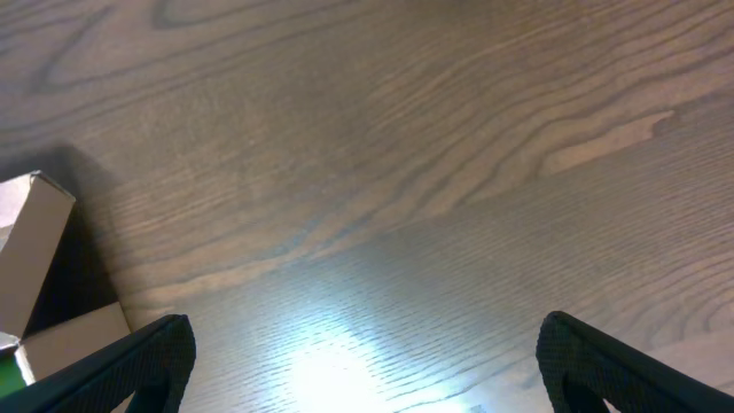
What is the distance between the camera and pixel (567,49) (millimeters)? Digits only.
319
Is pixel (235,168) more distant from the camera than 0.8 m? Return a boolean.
false
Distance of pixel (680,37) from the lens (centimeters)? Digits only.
31.3
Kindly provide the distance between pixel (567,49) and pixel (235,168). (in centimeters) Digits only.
31.2
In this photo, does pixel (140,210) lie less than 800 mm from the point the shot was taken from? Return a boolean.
true
